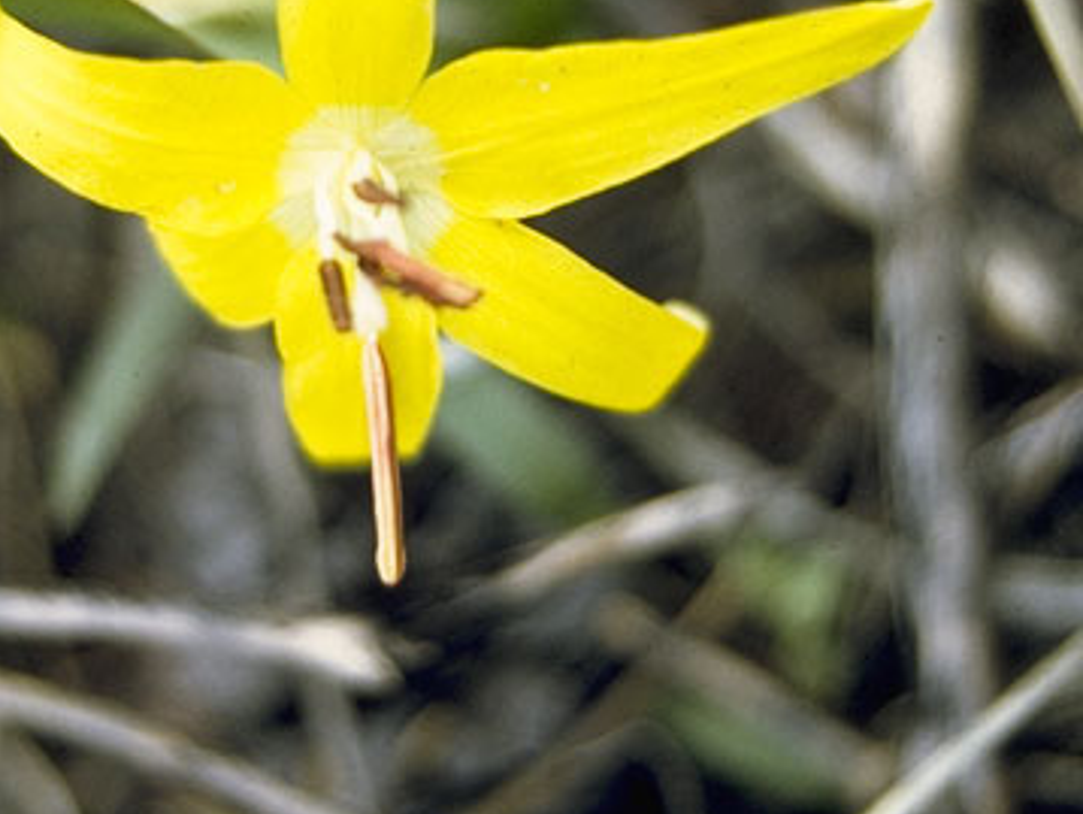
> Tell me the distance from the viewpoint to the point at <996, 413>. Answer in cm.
I'd say 20.0 centimeters.
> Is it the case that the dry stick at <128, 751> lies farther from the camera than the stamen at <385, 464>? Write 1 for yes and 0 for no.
1
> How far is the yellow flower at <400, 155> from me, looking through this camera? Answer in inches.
About 6.2 inches.
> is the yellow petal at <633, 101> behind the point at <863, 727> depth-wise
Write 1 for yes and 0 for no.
0
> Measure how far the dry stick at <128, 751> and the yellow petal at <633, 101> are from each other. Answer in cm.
I'd say 6.6 centimeters.
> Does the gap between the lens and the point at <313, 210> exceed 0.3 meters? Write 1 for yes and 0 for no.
0
